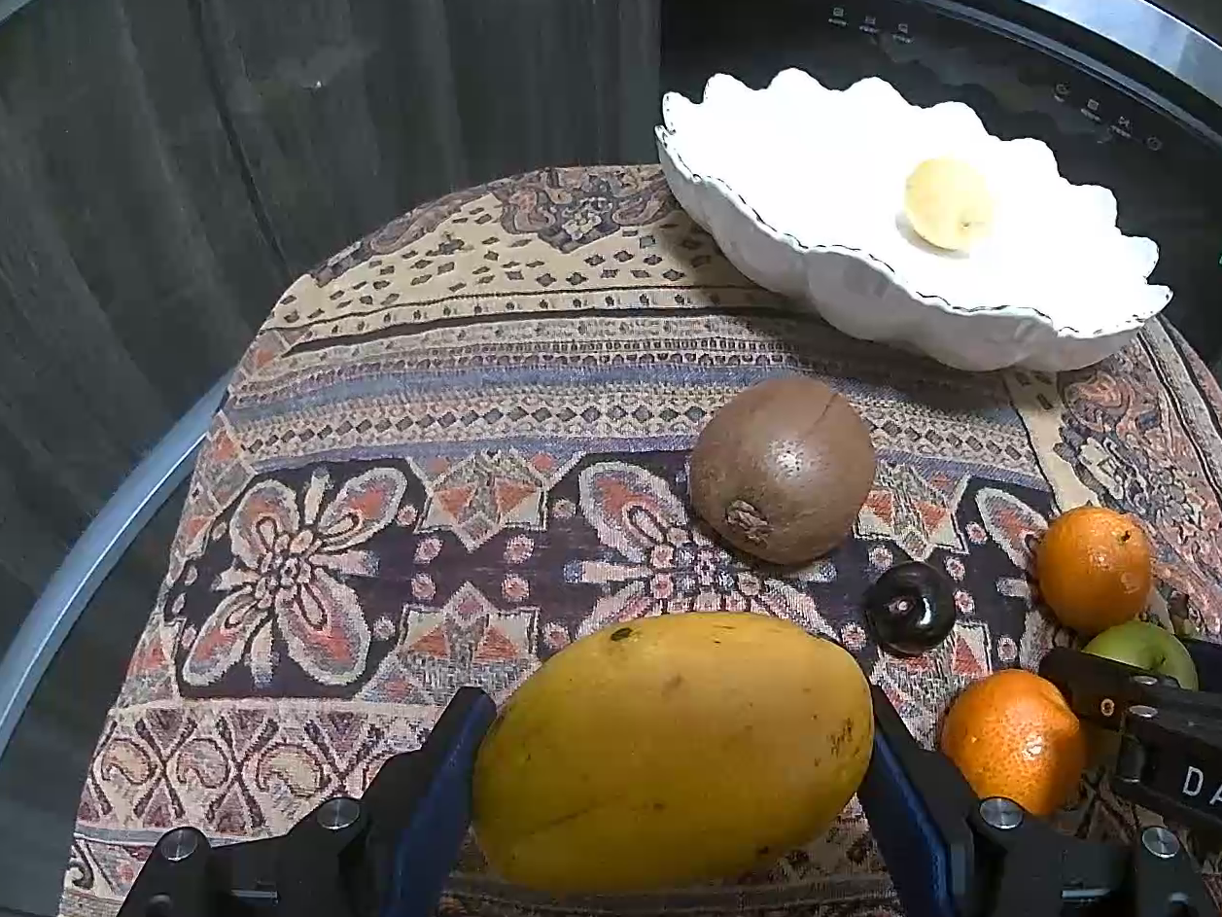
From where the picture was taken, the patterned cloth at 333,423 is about 22.7 centimeters away.
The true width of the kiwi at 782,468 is 5.4 centimeters.
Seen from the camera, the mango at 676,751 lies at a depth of 8.6 centimeters.
